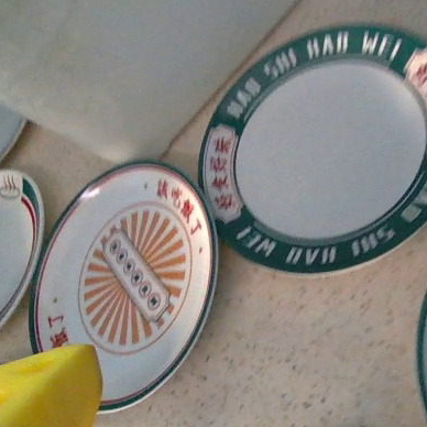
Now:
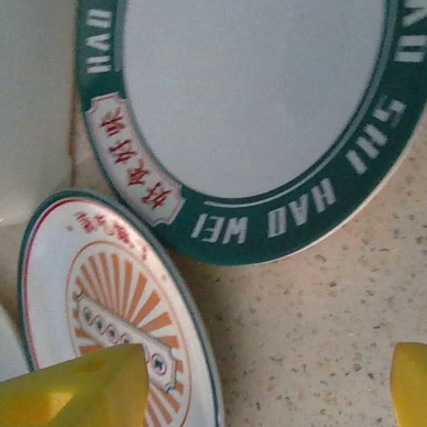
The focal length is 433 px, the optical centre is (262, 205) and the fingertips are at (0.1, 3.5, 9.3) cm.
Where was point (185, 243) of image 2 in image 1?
[230, 238]
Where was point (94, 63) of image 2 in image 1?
[233, 107]
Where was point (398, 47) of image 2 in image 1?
[405, 208]
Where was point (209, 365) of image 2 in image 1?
[202, 318]
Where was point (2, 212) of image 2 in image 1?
[106, 149]
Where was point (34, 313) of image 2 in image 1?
[71, 223]
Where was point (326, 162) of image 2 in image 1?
[340, 240]
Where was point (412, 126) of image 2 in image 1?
[391, 247]
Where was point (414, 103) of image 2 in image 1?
[398, 237]
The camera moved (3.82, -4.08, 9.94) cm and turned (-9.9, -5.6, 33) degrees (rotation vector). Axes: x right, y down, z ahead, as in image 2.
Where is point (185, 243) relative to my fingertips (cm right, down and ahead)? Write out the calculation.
Same point in image 1: (230, 238)
Lens distortion: small
Without the rotation = (230, 238) rotated by (9.9, 5.6, -33) degrees = (272, 167)
Parallax in x = 272 - 185 = 87 px
Pixels from centre = 272 - 262 = 10 px
Depth = (focal length × move right - pixels from centre × move ahead) / parallax = (433 × 3.82 - 10 × 9.94) / 87 = (1654.06 - 99.4) / 87 = 1554.66 / 87 = 17.9 cm
Right of the camera = (x - centre x) × depth / focal length = (185 - 262) × 17.9 / 433 = -3.2 cm
Down from the camera = (y - centre y) × depth / focal length = (243 - 205) × 17.9 / 433 = 1.6 cm
From the fingertips = (right, down, depth) - fingertips = (-3.2, 1.6, 17.9) - (0.1, 3.5, 9.3) = (-3.3, -1.9, 8.6) cm
Between the fingers? no
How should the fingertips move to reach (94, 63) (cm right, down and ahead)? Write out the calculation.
Same point in image 1: (233, 107)
Lens distortion: small
Without the rotation = (233, 107) rotated by (9.9, 5.6, -33) degrees = (200, 51)
Parallax in x = 200 - 94 = 106 px
Pixels from centre = 200 - 262 = -62 px
Depth = (focal length × move right - pixels from centre × move ahead) / parallax = (433 × 3.82 - (-62) × 9.94) / 106 = (1654.06 - (-616.28)) / 106 = 2270.34 / 106 = 21.4 cm
Right of the camera = (x - centre x) × depth / focal length = (94 - 262) × 21.4 / 433 = -8.3 cm
Down from the camera = (y - centre y) × depth / focal length = (63 - 205) × 21.4 / 433 = -7.0 cm
From the fingertips = (right, down, depth) - fingertips = (-8.3, -7.0, 21.4) - (0.1, 3.5, 9.3) = (-8.4, -10.5, 12.1) cm
Between the fingers? no
